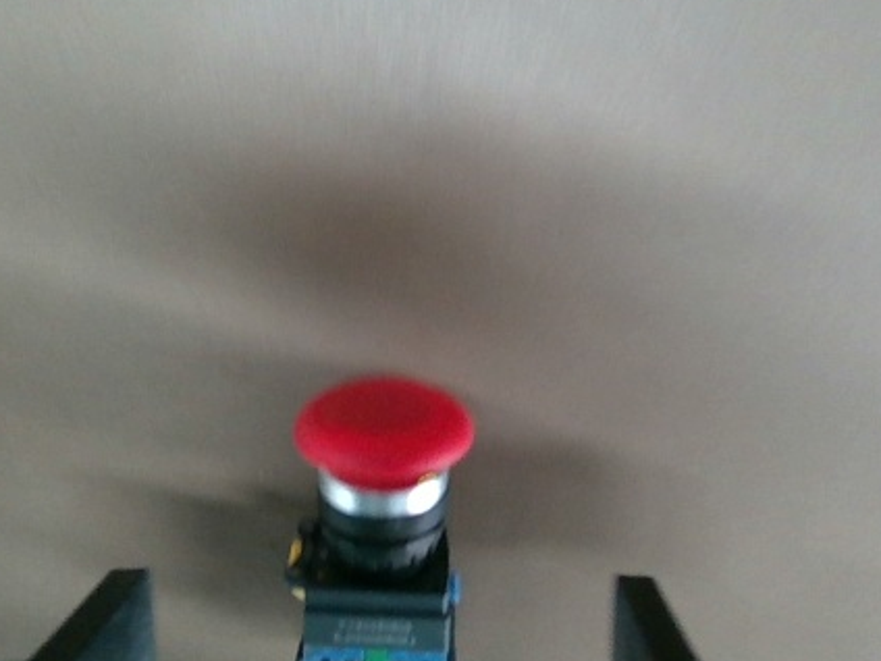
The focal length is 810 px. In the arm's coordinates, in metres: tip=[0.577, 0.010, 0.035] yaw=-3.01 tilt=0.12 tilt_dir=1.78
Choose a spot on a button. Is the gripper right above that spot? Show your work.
Button: pixel (379, 510)
Where the gripper would land: (393, 564)
Gap right in the image ~ -0.002 m
Gap up in the image ~ 0.014 m
Image right, in the arm's axes = (cos(yaw), sin(yaw)) = (cos(-3.01), sin(-3.01)) = (-0.991, -0.131)
Image up, in the arm's axes = (-sin(yaw), cos(yaw)) = (0.131, -0.991)
Move = gap right * image right + gap up * image up = -0.002 * (-0.991, -0.131) + 0.014 * (0.131, -0.991) = (0.004, -0.014) m
Target = tip + move = (0.577, 0.010) + (0.004, -0.014) = (0.581, -0.004) m
Length of the move = sqrt(0.004**2 + (-0.014)**2) = 0.015 m
Lined up (within 0.02 m)? 0.015 < 0.02, so yes
